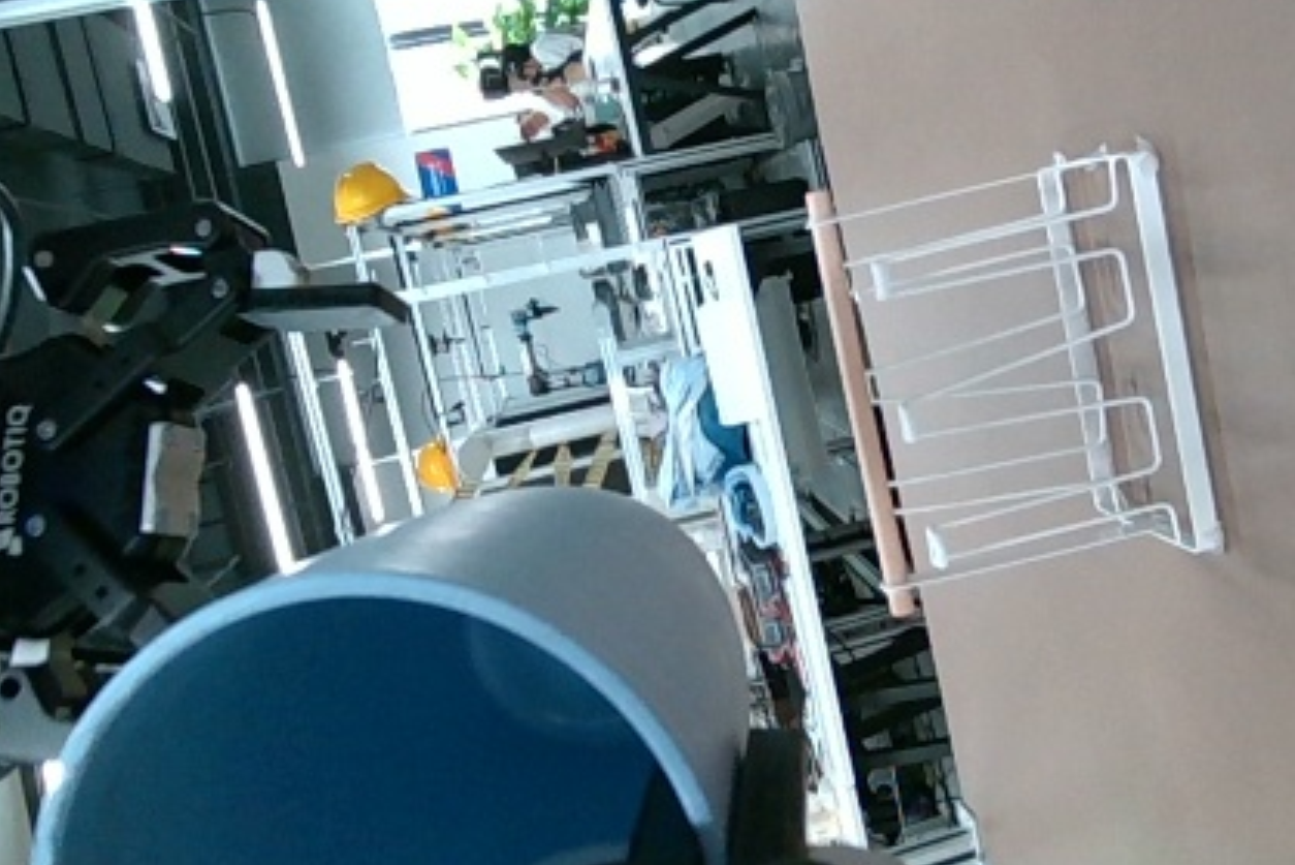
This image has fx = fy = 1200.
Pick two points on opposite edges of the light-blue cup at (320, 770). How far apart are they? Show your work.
Real size ≈ 8.0 cm
Endpoints: (66, 765), (728, 778)
Size in the image = √((728 - 66)² + (778 - 765)²) = 662 px
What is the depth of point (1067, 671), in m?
0.989
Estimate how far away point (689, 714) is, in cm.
14.5
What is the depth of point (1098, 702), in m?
0.932
